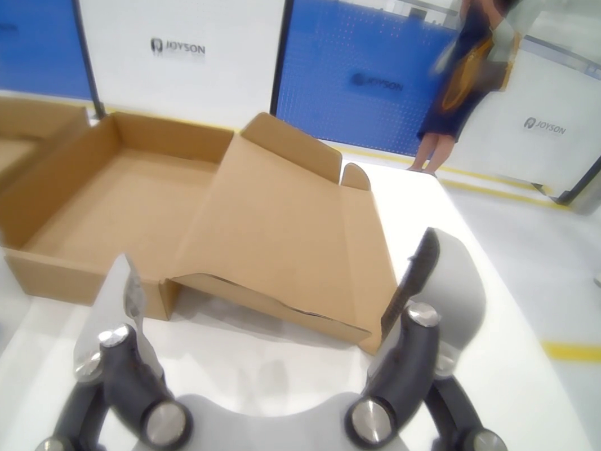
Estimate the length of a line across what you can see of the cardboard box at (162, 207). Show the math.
True size: about 49.0 cm
Edge pixels: (13, 183), (385, 244)
Size in the image = sqrt((385 - 13)^2 + (244 - 183)^2) = 377 px
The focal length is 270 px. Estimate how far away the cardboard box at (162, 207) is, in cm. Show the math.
Depth = focal length * true size / size in the image = 270 * 49.0 / 377 = 35.1 cm
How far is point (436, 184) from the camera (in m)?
0.58
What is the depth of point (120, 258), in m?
0.11
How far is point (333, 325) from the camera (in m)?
0.25
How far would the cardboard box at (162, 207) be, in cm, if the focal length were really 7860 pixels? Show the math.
Depth = focal length * true size / size in the image = 7860 * 49.0 / 377 = 1021.6 cm
